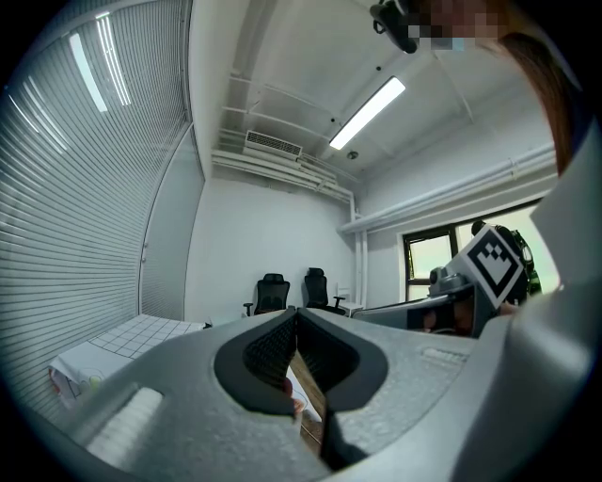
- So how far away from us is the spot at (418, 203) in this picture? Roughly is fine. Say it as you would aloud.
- six feet
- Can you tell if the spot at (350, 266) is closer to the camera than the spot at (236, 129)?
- no
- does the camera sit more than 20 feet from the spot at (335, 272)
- no
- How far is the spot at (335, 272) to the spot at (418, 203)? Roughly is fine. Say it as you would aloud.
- six feet
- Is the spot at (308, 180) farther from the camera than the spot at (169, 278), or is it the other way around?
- the spot at (308, 180)
